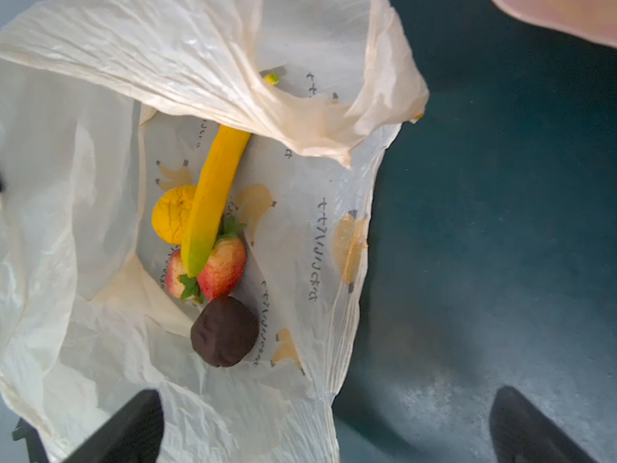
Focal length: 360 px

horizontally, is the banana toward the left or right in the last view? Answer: left
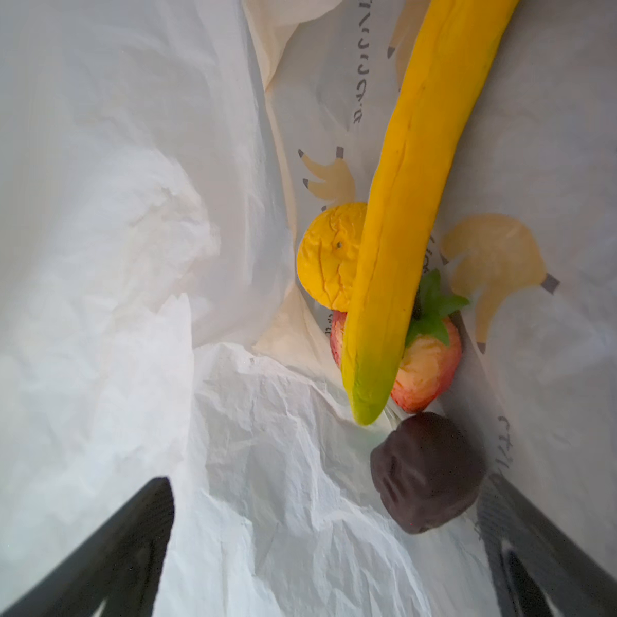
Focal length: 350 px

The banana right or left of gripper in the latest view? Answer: right
